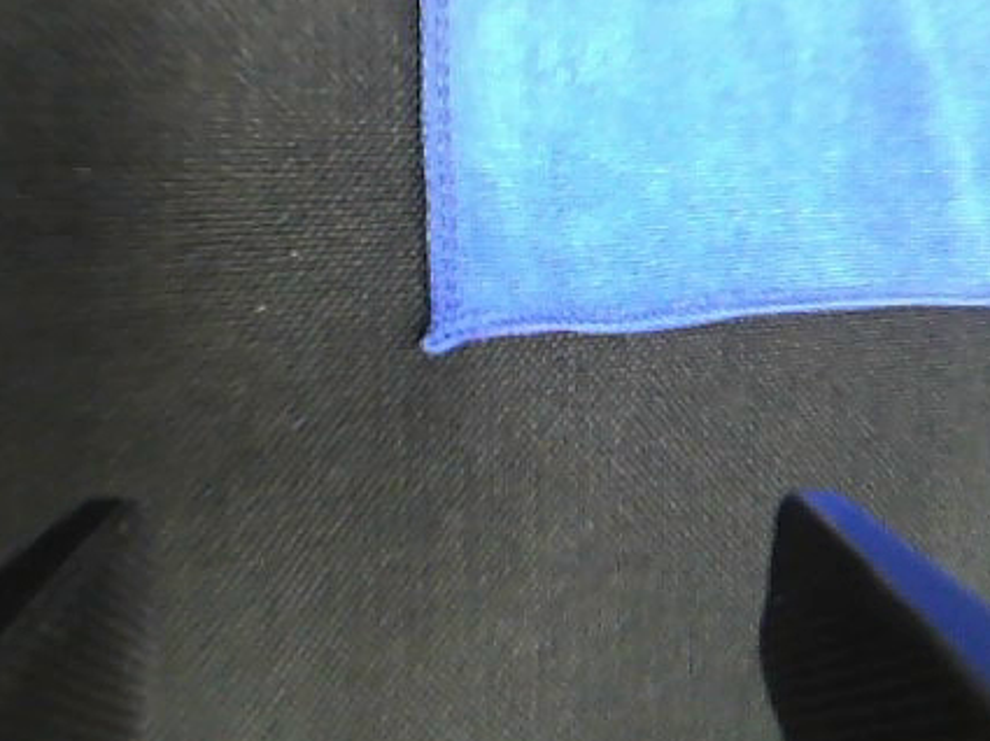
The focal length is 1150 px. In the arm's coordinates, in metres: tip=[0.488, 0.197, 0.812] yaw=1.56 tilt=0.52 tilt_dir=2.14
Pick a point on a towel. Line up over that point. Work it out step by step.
Towel: at (786, 38)
Where the gripper would land: (237, 419)
Offset right in the picture ≈ 0.122 m
Offset up in the picture ≈ 0.072 m
Picture right, in the arm's axes = (cos(yaw), sin(yaw)) = (cos(1.56), sin(1.56)) = (0.011, 1.000)
Picture up, in the arm's axes = (-sin(yaw), cos(yaw)) = (-1.000, 0.011)
Move = offset right · picture right + offset up · picture up = 0.122 · (0.011, 1.000) + 0.072 · (-1.000, 0.011) = (-0.071, 0.123) m
Target = tip + move = (0.488, 0.197) + (-0.071, 0.123) = (0.417, 0.320) m
Length of the move = √((-0.071)² + 0.123²) = 0.142 m
Already lined up (within 0.02 m)? 0.142 ≥ 0.02, so no
